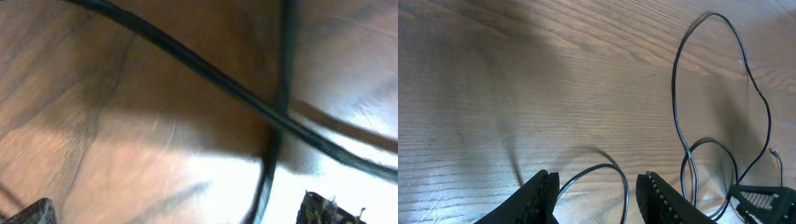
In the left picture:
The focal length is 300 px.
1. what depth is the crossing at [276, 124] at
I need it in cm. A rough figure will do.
11 cm
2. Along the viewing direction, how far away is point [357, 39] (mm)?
98 mm
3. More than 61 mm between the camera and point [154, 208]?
Yes
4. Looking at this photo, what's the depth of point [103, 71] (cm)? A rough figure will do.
11 cm
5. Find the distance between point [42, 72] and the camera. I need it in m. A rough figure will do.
0.12 m
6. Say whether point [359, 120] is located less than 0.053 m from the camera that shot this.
No
